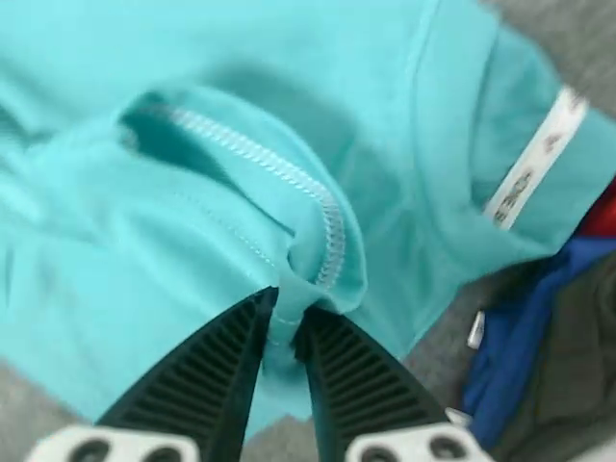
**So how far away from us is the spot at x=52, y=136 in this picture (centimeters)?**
~14.0 cm

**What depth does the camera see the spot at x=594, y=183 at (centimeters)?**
~14.6 cm

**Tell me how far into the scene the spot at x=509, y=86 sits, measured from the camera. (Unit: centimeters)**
~13.9 cm

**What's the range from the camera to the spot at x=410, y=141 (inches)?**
~5.6 in

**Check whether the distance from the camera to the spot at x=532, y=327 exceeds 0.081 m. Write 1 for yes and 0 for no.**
1

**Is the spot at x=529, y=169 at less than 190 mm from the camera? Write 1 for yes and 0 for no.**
1

